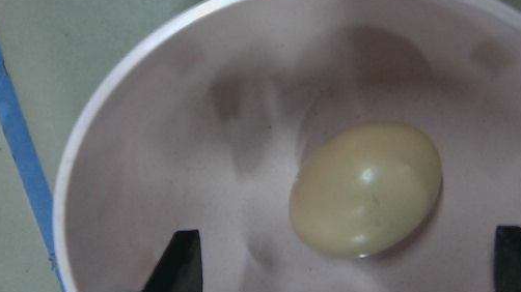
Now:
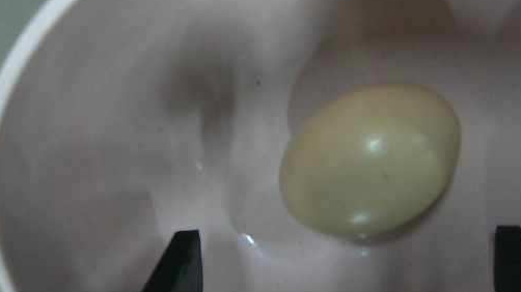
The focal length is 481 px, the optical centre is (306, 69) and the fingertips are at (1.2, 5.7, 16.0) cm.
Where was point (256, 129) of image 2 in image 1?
[268, 167]
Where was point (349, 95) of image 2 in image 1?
[346, 135]
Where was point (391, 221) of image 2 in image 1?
[384, 240]
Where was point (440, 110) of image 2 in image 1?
[422, 144]
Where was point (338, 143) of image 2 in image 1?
[337, 174]
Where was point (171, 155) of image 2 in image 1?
[197, 190]
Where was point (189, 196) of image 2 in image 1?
[212, 225]
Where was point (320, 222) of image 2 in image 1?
[322, 242]
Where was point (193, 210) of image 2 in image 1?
[216, 239]
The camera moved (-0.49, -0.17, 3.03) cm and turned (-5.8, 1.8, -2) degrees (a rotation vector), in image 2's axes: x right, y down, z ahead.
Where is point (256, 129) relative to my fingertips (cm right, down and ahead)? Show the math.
In image 1: (268, 167)
Lens distortion: small
Without the rotation = (268, 167) rotated by (5.8, -1.8, 2) degrees = (251, 116)
Shift in y = 116 - 129 = -13 px
Pixels from centre = 116 - 69 = 47 px
Depth = (focal length * move down - pixels from centre * move ahead) / shift = (481 * (-0.17) - 47 * 3.03) / (-13) = (-81.77 - 142.41) / (-13) = -224.18 / (-13) = 17.2 cm
Right of the camera = (x - centre x) * depth / focal length = (256 - 306) * 17.2 / 481 = -1.8 cm
Down from the camera = (y - centre y) * depth / focal length = (129 - 69) * 17.2 / 481 = 2.1 cm
From the fingertips = (right, down, depth) - fingertips = (-1.8, 2.1, 17.2) - (1.2, 5.7, 16.0) = (-3.0, -3.6, 1.2) cm
Would the fingertips close on that exact spot? no
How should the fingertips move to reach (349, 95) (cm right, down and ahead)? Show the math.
In image 1: (346, 135)
Lens distortion: small
Without the rotation = (346, 135) rotated by (5.8, -1.8, 2) degrees = (329, 87)
Shift in x = 329 - 349 = -20 px
Pixels from centre = 329 - 306 = 23 px
Depth = (focal length * move right - pixels from centre * move ahead) / shift = (481 * (-0.49) - 23 * 3.03) / (-20) = (-235.69 - 69.69) / (-20) = -305.38 / (-20) = 15.3 cm
Right of the camera = (x - centre x) * depth / focal length = (349 - 306) * 15.3 / 481 = 1.4 cm
Down from the camera = (y - centre y) * depth / focal length = (95 - 69) * 15.3 / 481 = 0.8 cm
From the fingertips = (right, down, depth) - fingertips = (1.4, 0.8, 15.3) - (1.2, 5.7, 16.0) = (0.2, -4.9, -0.7) cm
Would the fingertips close on that exact spot? no
